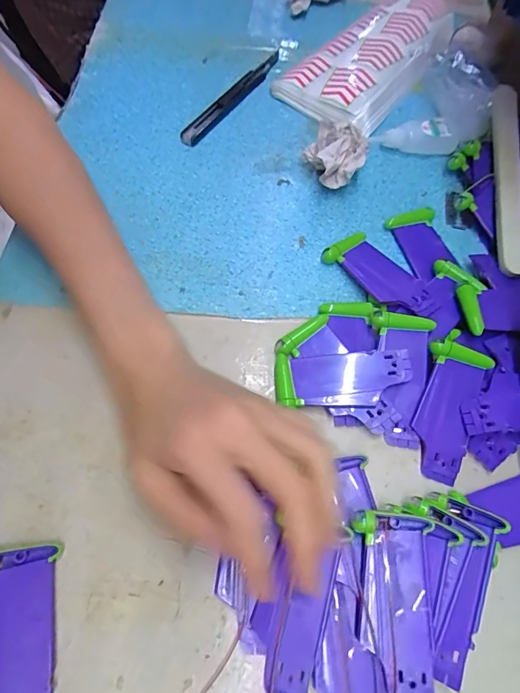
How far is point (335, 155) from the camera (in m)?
0.328
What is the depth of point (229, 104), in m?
0.403
